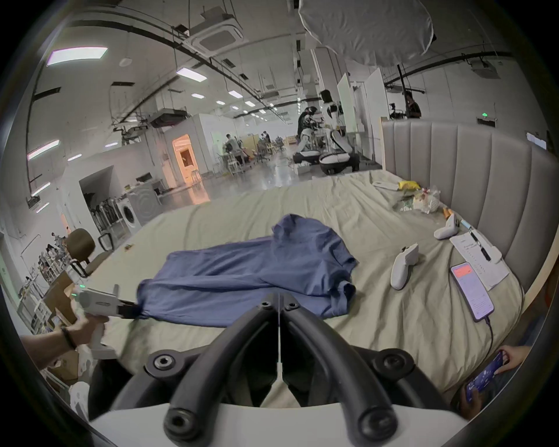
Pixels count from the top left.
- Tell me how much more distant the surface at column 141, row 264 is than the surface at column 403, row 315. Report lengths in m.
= 0.4
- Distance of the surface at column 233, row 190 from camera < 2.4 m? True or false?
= False.
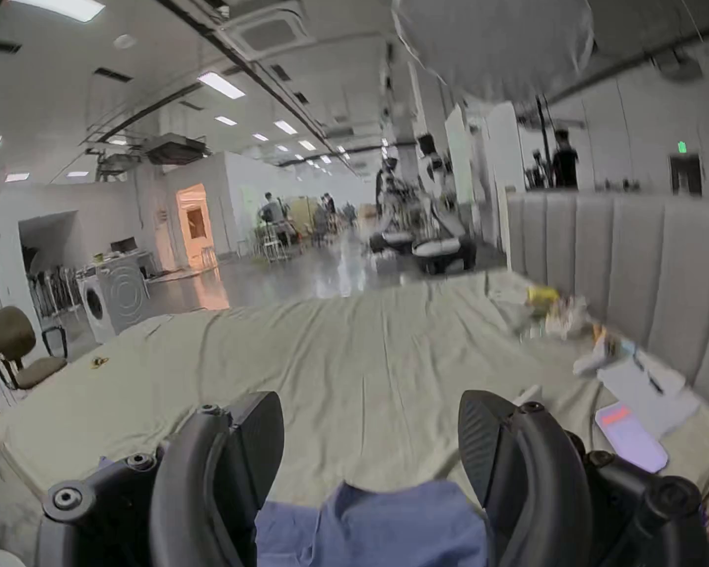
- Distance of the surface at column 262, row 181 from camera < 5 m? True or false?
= False.
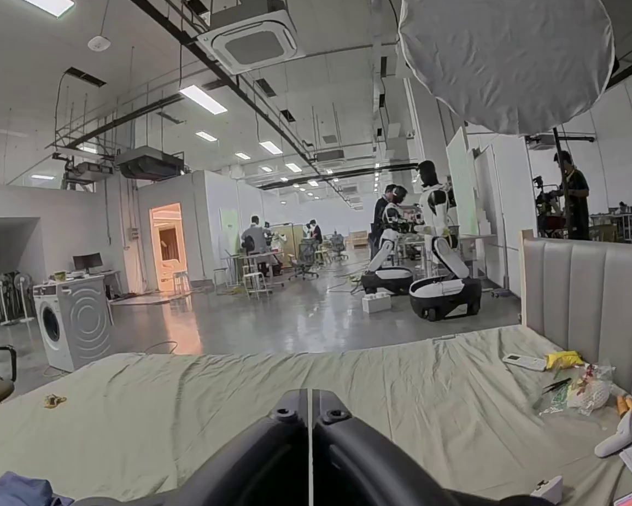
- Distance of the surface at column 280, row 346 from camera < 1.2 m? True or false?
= False.
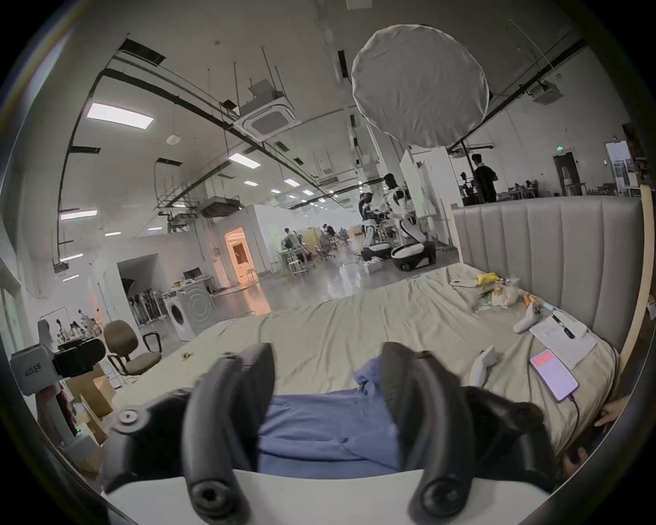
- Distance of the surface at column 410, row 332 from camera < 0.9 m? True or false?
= True.
